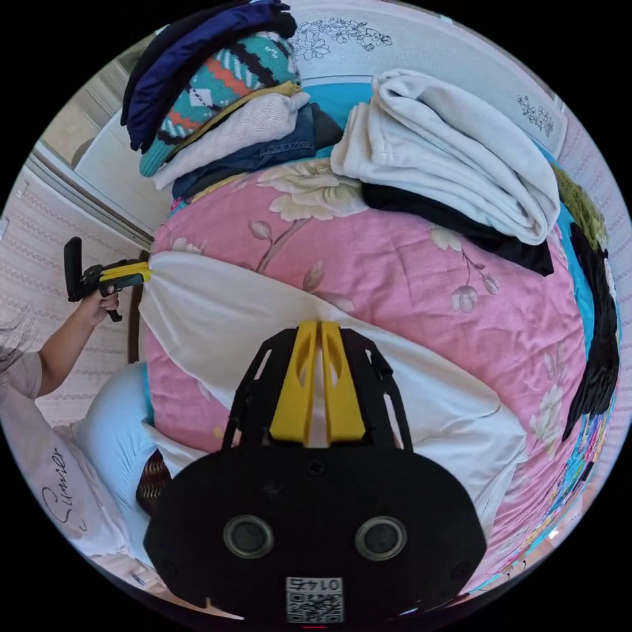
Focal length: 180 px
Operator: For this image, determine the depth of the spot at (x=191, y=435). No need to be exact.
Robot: 19 cm
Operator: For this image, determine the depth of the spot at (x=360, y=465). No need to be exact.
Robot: 4 cm
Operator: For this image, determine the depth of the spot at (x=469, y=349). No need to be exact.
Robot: 16 cm
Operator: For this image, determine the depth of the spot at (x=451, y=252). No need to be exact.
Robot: 17 cm
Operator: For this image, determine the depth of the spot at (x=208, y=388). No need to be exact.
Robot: 18 cm
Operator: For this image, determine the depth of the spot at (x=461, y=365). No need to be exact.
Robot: 16 cm
